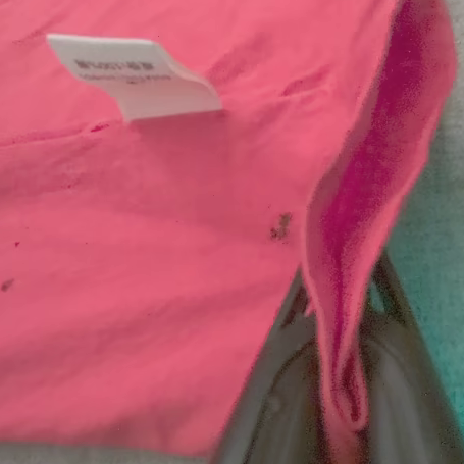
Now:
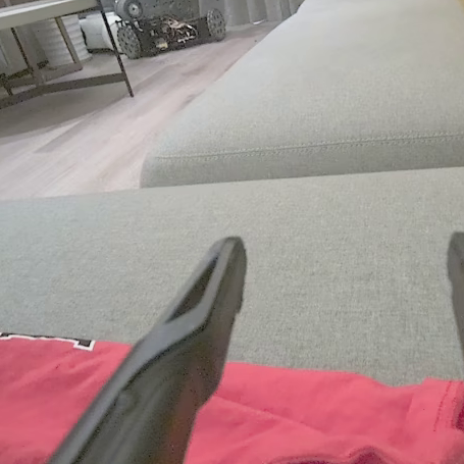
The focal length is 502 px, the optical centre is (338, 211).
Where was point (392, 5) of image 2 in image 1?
out of view
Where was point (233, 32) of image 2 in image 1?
out of view
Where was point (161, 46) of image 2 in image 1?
out of view
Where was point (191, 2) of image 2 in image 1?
out of view
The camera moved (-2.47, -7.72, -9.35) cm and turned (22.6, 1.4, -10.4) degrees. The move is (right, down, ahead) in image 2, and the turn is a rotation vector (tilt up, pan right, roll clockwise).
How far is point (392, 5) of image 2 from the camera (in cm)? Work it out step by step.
Same point in image 1: out of view, so can't triangulate
Depth ≈ 134.3 cm
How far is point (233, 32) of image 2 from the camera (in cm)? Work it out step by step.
Same point in image 1: out of view, so can't triangulate
Depth ≈ 365.7 cm
